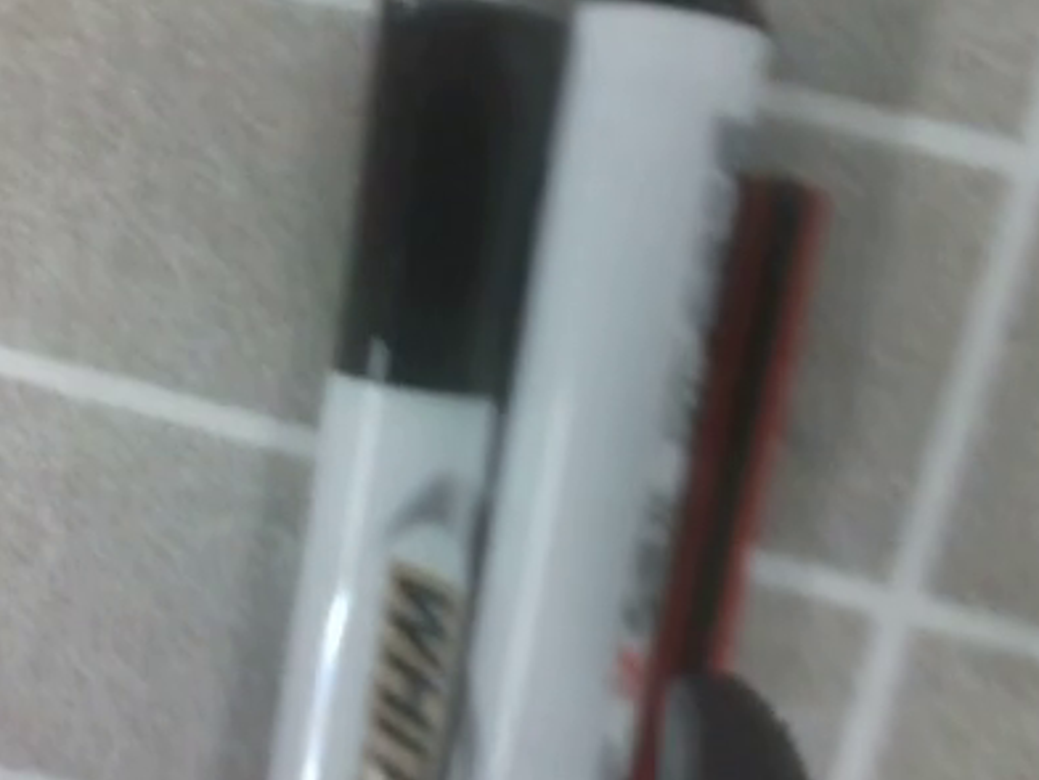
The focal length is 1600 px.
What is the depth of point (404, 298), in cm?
14.3
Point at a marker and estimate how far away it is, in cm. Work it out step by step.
Position in the image: (467, 70)
Opposite edges: (309, 540), (476, 566)
Apparent span = sqrt((476 - 309)^2 + (566 - 540)^2) = 169 px
Actual span: about 1.6 cm
Distance = focal length * actual span / apparent span = 1600 * 1.6 / 169 = 15.1 cm
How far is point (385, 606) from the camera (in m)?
0.146
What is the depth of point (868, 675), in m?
0.156
